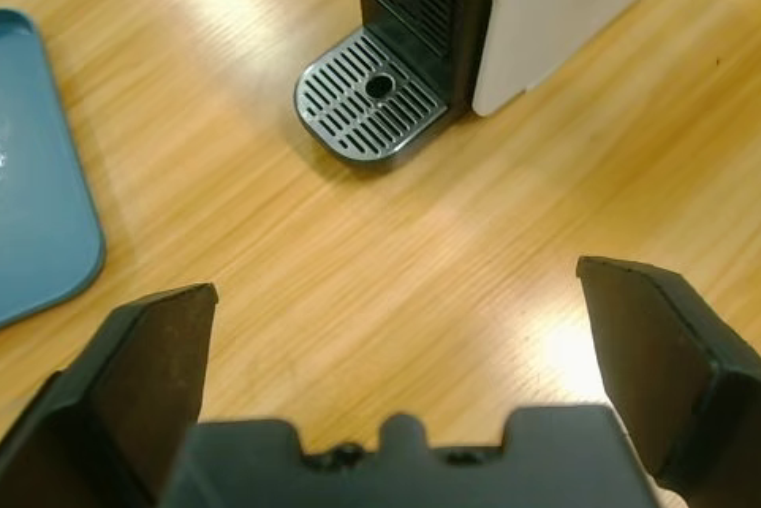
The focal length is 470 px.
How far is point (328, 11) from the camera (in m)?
0.343
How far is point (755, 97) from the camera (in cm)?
32.6
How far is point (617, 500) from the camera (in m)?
0.048
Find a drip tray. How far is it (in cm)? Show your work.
Location: (364, 105)
Endpoints: (319, 139), (404, 65)
Apparent size = sqrt((404 - 319)^2 + (139 - 65)^2) = 113 px
Real size: about 7.4 cm
Depth = focal length * real size / apparent size = 470 * 7.4 / 113 = 30.8 cm
